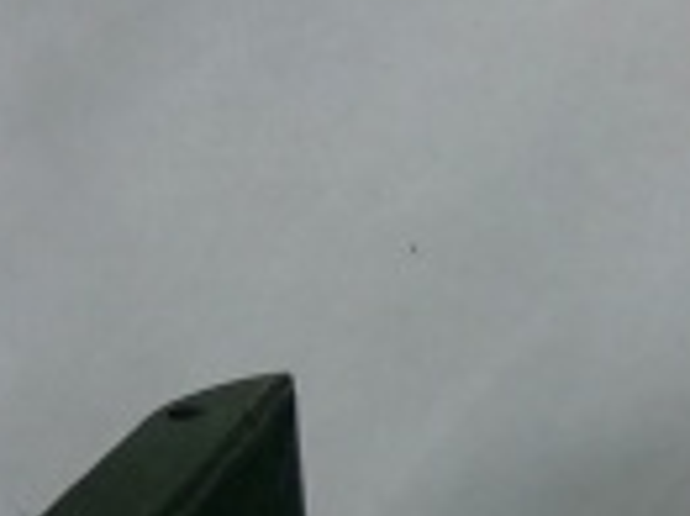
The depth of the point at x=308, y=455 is 14 cm.
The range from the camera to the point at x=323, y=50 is 14 cm.
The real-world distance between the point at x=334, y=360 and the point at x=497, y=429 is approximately 2 cm.
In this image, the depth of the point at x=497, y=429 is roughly 13 cm.
